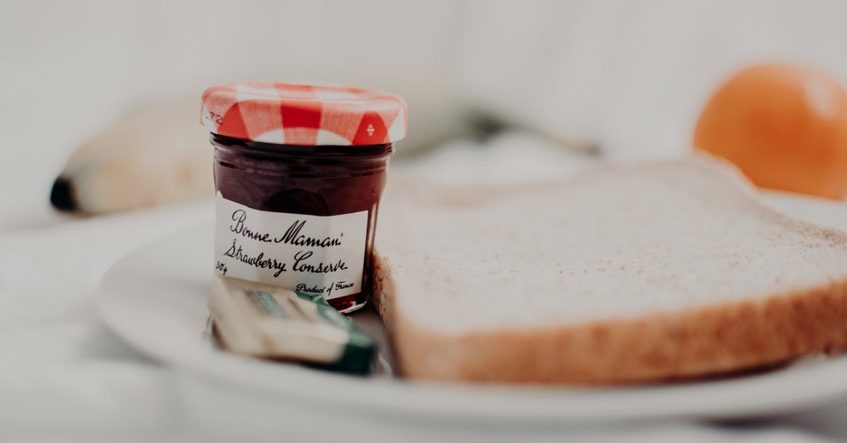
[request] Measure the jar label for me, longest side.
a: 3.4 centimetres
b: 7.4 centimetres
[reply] a
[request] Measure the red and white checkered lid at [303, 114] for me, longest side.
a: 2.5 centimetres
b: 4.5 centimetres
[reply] b
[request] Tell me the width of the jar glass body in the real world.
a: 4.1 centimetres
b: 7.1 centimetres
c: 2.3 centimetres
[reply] a
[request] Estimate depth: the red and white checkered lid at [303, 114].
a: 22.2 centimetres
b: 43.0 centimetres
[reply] a
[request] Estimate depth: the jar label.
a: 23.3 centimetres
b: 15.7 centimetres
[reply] a
